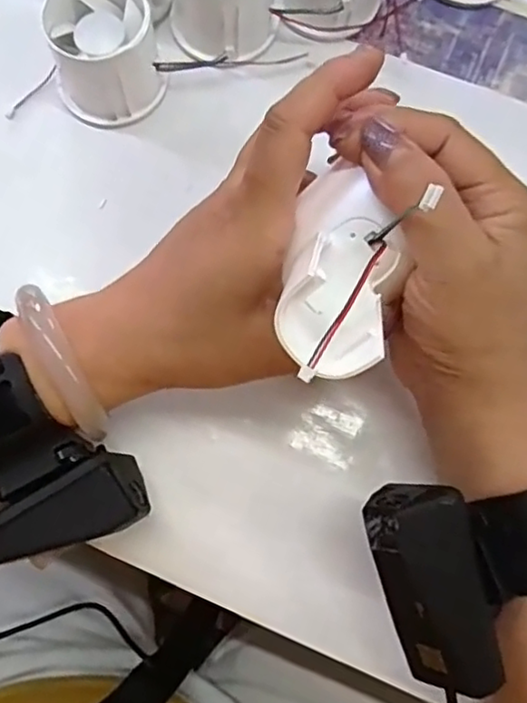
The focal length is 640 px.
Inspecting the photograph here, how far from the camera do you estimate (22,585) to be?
0.450 meters

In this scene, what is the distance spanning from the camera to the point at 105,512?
253 millimetres

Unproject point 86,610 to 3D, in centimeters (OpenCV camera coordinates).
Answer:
(-12.1, 17.6, 44.3)

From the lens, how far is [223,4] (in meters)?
0.301

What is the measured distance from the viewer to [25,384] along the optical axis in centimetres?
23.8

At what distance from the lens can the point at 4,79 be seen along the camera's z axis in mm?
328

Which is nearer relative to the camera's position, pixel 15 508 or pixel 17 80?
pixel 15 508

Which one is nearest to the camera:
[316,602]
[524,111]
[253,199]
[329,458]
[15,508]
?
[253,199]

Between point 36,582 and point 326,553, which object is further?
point 36,582

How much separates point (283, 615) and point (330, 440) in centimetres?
7.9

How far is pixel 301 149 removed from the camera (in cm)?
22.4

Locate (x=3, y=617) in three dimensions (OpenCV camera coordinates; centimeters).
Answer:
(-17.7, 18.0, 43.9)

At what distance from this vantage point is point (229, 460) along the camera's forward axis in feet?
0.948

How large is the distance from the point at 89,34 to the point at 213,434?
20.3 cm

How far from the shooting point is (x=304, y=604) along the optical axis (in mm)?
276

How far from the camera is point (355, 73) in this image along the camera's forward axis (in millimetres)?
221

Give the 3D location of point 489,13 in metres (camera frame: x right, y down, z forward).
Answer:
(0.127, -0.190, 0.358)

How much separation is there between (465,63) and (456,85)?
0.073 feet

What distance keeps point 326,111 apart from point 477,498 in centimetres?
15.1

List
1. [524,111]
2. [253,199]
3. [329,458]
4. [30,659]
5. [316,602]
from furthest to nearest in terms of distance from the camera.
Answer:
1. [30,659]
2. [524,111]
3. [329,458]
4. [316,602]
5. [253,199]

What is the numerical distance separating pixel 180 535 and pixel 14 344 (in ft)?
0.348

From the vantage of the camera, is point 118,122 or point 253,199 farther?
point 118,122
